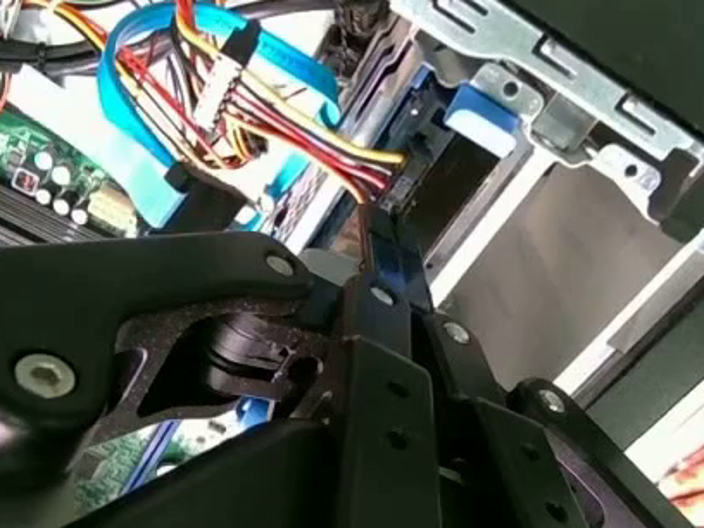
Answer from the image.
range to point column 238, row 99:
6.3 inches
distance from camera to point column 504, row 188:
6.9 inches
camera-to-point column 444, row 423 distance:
4.3 inches
